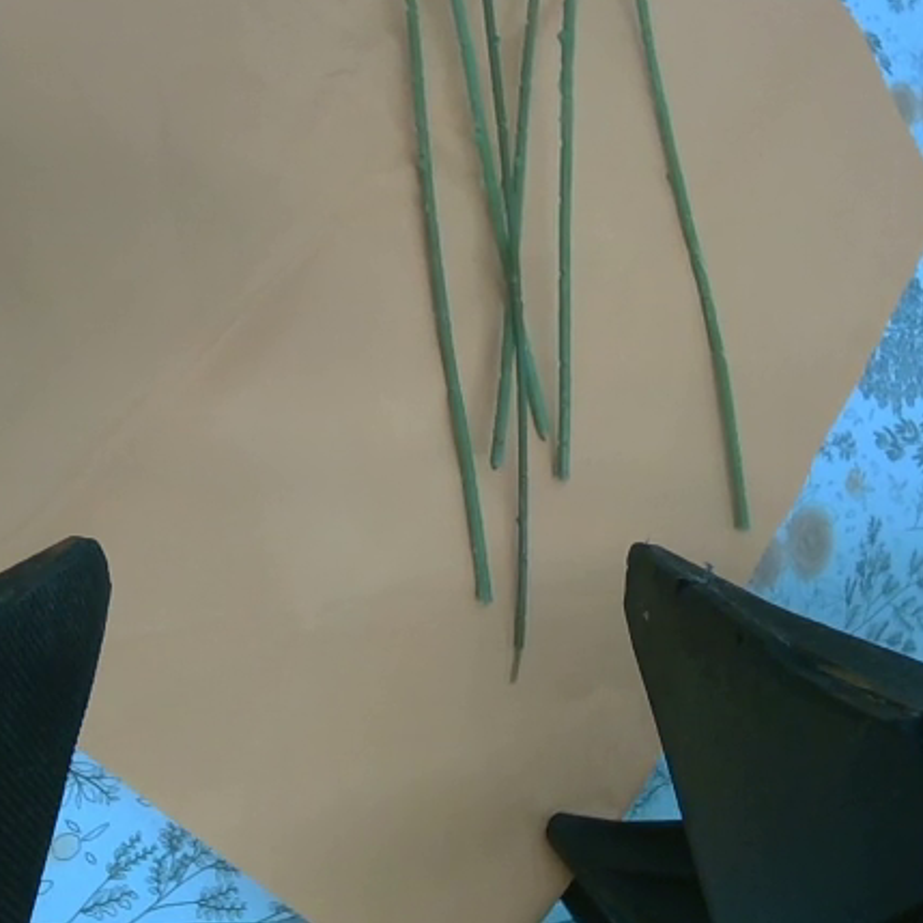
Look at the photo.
Operator: Gripper's leading side when heading for the green stem at x=566, y=106, camera view: right or left?
Robot: right
Operator: If you stood in front of the camera, facing it, which way, left or right, would you turn your head to look straight at the paper at x=50, y=214?
Robot: right
